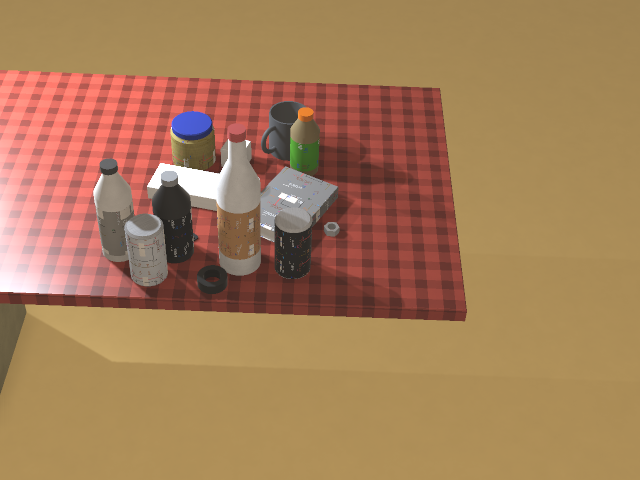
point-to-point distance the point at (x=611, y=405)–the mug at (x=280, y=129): 1.27 m
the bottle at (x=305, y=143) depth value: 1.95 m
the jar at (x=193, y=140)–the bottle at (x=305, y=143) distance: 0.22 m
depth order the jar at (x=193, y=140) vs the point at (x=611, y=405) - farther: the point at (x=611, y=405)
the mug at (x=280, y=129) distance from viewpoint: 1.99 m
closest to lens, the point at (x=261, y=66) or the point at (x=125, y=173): the point at (x=125, y=173)
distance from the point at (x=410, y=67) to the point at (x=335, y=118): 1.72 m
